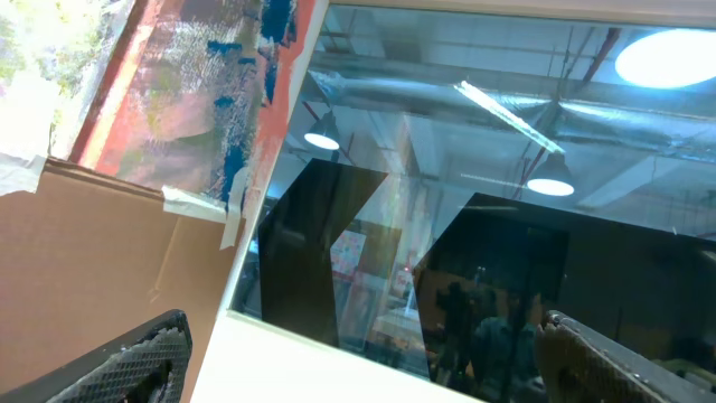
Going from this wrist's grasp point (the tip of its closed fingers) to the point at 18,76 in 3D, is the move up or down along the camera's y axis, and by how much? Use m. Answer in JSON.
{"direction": "up", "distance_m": 0.181}

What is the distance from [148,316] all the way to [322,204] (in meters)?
0.422

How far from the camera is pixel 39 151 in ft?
1.479

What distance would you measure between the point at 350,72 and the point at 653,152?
684 millimetres

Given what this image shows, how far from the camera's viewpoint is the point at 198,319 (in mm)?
789

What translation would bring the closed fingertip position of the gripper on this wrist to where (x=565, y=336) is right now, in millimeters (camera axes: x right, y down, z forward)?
(47, -3, -14)

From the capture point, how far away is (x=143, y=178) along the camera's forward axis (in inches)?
23.52

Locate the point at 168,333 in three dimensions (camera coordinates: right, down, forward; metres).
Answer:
(-0.046, 0.031, 0.086)

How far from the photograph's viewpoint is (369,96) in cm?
89.1

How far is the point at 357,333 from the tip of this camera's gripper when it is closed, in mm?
764

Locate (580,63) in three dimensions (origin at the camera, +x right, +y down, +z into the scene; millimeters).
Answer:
(480, -304, 788)

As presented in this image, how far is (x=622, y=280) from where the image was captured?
707mm

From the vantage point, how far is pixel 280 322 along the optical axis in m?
0.861

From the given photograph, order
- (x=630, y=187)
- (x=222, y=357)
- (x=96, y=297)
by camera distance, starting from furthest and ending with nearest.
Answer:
1. (x=222, y=357)
2. (x=630, y=187)
3. (x=96, y=297)

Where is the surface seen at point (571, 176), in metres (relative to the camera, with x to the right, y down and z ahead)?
(0.441, -0.054, 0.757)

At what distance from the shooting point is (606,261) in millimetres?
719

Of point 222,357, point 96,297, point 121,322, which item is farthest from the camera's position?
point 222,357

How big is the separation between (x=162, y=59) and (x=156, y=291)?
407 mm

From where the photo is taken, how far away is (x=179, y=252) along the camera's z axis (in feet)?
2.292

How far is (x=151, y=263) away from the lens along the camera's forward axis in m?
0.642

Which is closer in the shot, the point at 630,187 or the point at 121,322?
the point at 121,322

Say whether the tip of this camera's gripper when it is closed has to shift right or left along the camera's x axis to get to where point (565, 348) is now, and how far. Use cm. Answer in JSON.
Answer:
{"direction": "right", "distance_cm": 4.7}

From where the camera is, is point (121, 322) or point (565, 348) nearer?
point (565, 348)

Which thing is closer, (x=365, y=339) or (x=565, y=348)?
(x=565, y=348)

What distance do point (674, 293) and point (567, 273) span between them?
18.5cm

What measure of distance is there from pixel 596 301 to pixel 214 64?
2.877 feet

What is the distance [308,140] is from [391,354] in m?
0.538
